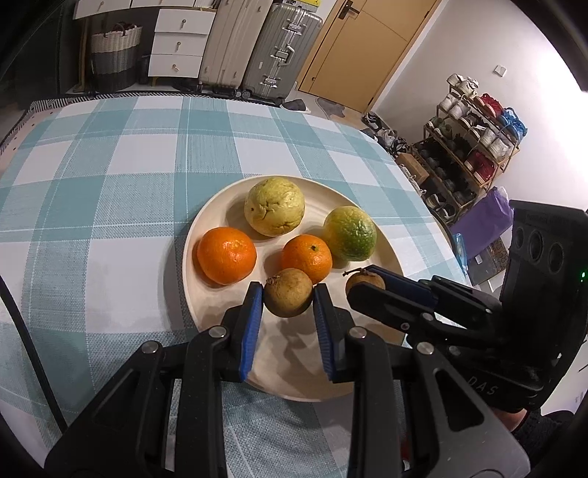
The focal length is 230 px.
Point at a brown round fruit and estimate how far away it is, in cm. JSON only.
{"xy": [286, 291], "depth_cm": 11.4}
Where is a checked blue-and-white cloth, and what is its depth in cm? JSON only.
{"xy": [105, 186], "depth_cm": 16.1}
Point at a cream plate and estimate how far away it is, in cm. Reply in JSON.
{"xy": [286, 369], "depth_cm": 13.6}
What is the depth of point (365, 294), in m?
0.124
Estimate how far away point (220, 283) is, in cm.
14.7
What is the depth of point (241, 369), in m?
0.068
